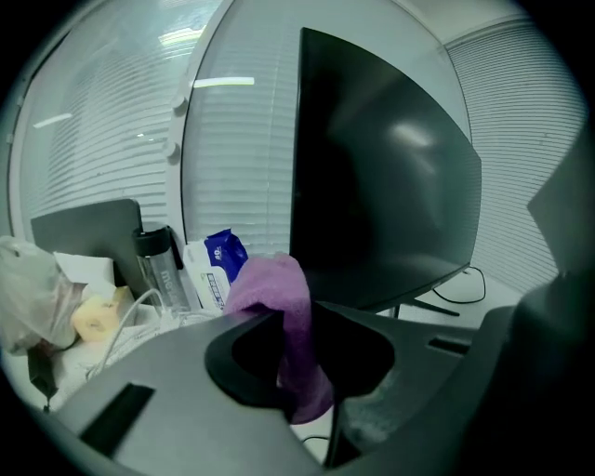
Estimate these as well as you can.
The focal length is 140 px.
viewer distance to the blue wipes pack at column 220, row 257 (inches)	7.7
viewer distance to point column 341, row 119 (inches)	3.8
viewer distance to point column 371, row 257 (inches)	5.5
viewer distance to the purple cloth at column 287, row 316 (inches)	3.3
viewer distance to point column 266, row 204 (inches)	11.0
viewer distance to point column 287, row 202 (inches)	11.6
